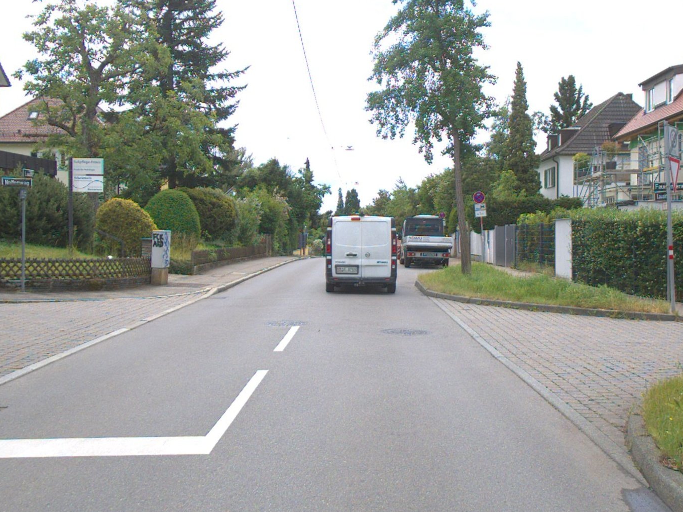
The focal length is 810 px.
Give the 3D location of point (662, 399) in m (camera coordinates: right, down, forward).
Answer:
(2.43, 1.04, 6.08)

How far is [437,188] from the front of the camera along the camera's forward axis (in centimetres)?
5730

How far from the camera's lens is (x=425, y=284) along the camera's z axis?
21931mm

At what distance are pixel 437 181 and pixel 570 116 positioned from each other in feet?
59.1

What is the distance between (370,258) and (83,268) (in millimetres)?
6952

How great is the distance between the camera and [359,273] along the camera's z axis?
20142mm

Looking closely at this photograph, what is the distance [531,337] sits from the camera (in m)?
12.2

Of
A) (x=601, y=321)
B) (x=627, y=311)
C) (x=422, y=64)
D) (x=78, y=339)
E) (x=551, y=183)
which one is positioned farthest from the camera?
(x=551, y=183)

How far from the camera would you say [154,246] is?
22.4 m

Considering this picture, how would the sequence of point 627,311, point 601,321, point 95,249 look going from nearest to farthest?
point 601,321
point 627,311
point 95,249

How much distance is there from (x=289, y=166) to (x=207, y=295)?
46.4m

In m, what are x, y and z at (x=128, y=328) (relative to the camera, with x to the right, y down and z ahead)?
(-3.44, 1.11, 13.24)

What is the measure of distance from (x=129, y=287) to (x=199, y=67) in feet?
102

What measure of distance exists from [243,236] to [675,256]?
27.8 meters

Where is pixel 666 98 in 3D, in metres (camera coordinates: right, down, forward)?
(17.45, -8.06, 42.77)

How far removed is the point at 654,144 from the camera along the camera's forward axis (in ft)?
146

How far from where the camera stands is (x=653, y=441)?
18.5 feet

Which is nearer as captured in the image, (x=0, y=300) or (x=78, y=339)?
(x=78, y=339)

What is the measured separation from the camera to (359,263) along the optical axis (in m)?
20.1

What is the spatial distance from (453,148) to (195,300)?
8.40 metres

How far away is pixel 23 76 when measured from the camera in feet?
113

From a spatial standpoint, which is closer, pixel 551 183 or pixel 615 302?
pixel 615 302

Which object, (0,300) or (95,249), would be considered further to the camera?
(95,249)
